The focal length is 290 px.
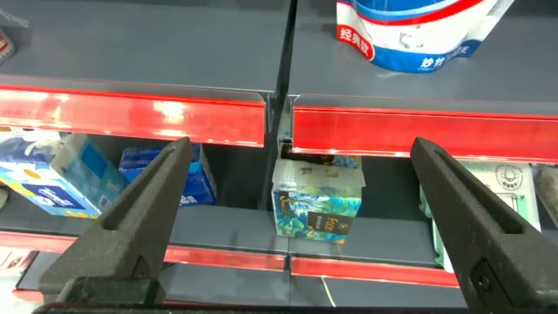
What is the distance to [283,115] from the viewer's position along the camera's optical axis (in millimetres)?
240

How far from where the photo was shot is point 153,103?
0.240m

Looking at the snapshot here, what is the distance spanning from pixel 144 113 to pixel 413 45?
0.230m

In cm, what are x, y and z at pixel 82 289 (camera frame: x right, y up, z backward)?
(-4.2, -2.9, -6.1)

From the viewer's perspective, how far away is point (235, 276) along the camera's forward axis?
86.6 cm

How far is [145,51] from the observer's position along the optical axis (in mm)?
271

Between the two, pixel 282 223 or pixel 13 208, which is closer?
pixel 282 223

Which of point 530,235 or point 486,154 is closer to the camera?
point 530,235

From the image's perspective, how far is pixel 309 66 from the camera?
251 millimetres

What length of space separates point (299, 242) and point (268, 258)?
0.224 feet

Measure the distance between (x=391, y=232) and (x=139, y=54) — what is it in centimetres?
52.1

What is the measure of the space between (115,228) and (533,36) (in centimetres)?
36.2

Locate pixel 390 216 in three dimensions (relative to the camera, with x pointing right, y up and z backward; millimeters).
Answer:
(227, -122, -574)

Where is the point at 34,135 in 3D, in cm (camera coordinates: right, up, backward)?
(-39.2, 3.4, -45.6)

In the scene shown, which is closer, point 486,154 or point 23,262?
point 486,154

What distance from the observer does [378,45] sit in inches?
9.31

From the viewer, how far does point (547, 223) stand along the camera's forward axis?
54.8cm

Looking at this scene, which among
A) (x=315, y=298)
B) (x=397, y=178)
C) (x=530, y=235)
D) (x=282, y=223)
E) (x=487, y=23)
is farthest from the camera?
(x=315, y=298)

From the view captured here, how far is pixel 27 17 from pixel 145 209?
1.222 feet

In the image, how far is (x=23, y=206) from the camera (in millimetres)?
644

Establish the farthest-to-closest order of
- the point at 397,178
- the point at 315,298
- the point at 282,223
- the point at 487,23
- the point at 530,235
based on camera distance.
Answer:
the point at 315,298 → the point at 397,178 → the point at 282,223 → the point at 487,23 → the point at 530,235

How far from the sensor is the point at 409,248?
0.542 m

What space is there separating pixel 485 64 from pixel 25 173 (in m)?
0.633
